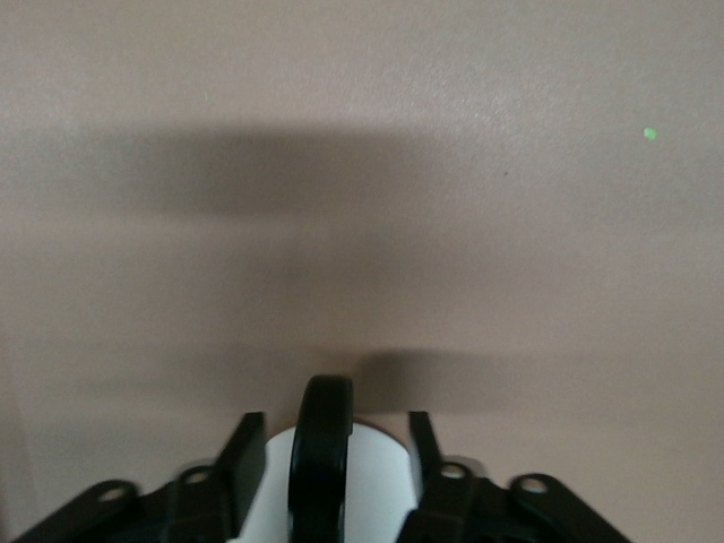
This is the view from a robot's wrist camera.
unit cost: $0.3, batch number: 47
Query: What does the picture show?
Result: A close view of black gripper parts and a rounded white object against a plain beige-grey surface.
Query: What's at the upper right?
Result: It is a tiny bright green speck.
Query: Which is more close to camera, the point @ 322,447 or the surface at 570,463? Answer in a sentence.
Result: Pretty sure it's the point @ 322,447.
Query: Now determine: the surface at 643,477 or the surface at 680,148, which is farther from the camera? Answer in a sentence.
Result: I think the surface at 643,477.
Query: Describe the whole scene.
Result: A mostly bare, slightly shiny beige-grey surface fills the view, with soft dark shadows across it. Black gripper parts with metal fasteners reach in from the bottom edge. Between them are a smooth white rounded shape and a curved glossy black piece.
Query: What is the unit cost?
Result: $0.3
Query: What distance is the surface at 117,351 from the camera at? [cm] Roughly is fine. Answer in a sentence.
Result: The depth is 19 cm.
